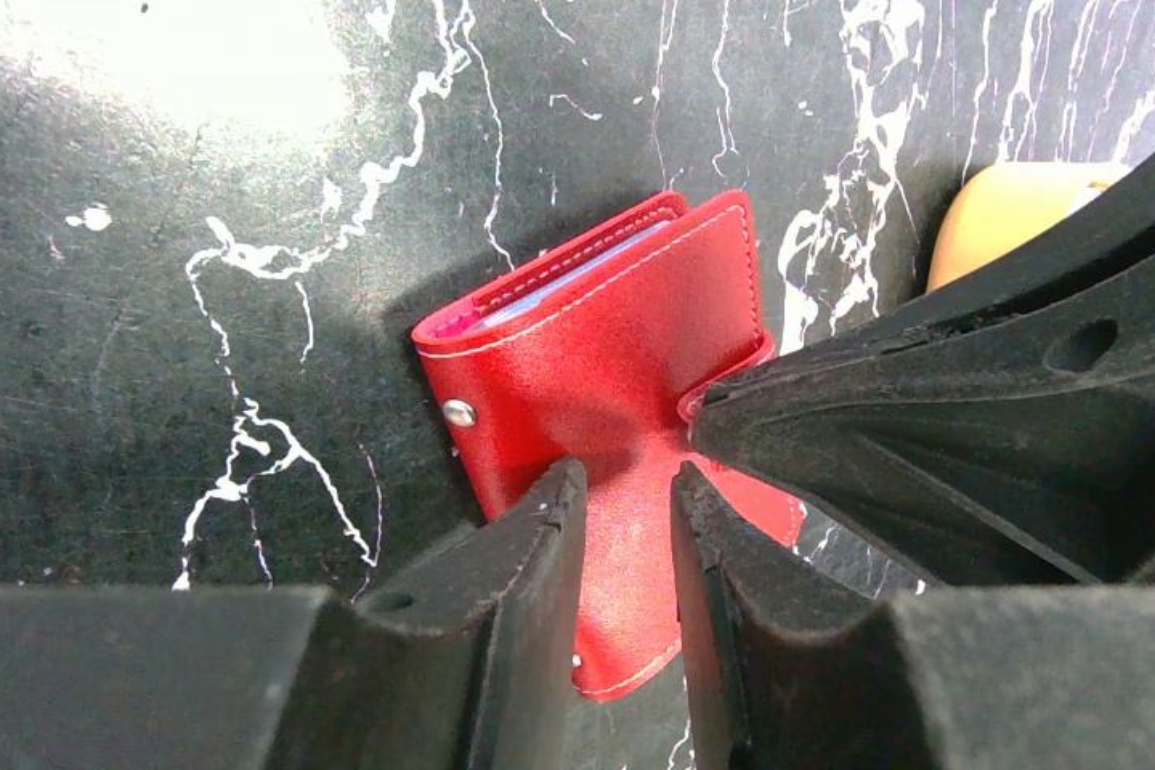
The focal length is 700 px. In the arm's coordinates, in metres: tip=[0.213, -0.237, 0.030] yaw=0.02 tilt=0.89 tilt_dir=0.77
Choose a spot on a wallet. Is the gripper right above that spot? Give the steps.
Wallet: pixel (578, 353)
Spot straight below the gripper: (609, 467)
Offset right in the image ≈ -0.008 m
Offset up in the image ≈ 0.028 m
Image right, in the arm's axes = (cos(yaw), sin(yaw)) = (cos(0.02), sin(0.02)) = (1.000, 0.020)
Image up, in the arm's axes = (-sin(yaw), cos(yaw)) = (-0.020, 1.000)
Move = offset right × image right + offset up × image up = -0.008 × (1.000, 0.020) + 0.028 × (-0.020, 1.000) = (-0.009, 0.028) m
New position = tip + move = (0.213, -0.237) + (-0.009, 0.028) = (0.204, -0.209) m
Length of the move = √((-0.009)² + 0.028²) = 0.029 m
Lined up (within 0.02 m)? 0.029 ≥ 0.02, so no
